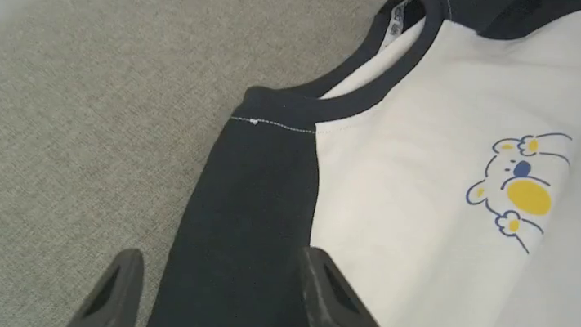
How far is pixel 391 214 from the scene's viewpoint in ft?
0.77

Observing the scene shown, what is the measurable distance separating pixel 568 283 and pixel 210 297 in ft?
0.66

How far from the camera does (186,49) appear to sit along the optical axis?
0.909ft

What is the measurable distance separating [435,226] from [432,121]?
71 millimetres

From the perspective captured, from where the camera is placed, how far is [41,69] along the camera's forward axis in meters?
0.25

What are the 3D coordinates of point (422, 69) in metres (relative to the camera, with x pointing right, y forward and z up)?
(0.085, 0.287, 0.062)

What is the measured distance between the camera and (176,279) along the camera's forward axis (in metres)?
0.19

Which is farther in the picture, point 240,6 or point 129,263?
point 240,6

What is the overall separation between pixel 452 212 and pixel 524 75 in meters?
0.12

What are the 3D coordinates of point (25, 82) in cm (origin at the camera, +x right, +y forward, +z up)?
(-17.2, 24.7, 5.4)

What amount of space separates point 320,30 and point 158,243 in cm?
19.2

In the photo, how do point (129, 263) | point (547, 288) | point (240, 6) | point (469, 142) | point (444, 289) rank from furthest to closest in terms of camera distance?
1. point (240, 6)
2. point (469, 142)
3. point (547, 288)
4. point (444, 289)
5. point (129, 263)

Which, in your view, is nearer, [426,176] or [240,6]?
[426,176]

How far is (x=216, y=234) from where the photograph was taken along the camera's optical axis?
0.653ft

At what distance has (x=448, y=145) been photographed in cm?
26.4

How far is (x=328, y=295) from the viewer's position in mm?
88

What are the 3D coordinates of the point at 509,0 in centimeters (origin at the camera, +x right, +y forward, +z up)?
(15.4, 31.5, 11.5)

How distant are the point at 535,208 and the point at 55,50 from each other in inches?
12.15

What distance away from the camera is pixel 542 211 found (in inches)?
8.98

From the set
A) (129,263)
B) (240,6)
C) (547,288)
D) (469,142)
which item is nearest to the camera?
(129,263)

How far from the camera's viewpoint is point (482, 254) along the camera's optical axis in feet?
0.72

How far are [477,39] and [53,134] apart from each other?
0.973ft

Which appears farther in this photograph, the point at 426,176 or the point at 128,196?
the point at 426,176
